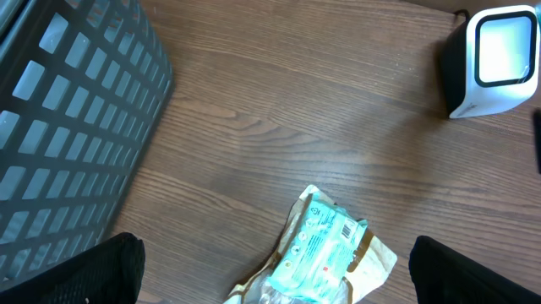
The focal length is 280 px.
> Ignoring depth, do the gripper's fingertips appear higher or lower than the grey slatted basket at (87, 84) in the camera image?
lower
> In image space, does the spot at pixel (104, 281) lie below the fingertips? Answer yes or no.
yes
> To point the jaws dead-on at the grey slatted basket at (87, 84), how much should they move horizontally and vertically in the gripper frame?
left: 6 in / up: 1 in
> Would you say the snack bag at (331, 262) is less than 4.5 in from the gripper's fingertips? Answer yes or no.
no
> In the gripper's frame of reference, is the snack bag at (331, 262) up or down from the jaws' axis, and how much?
down: 8 in
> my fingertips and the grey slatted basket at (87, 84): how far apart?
9 in
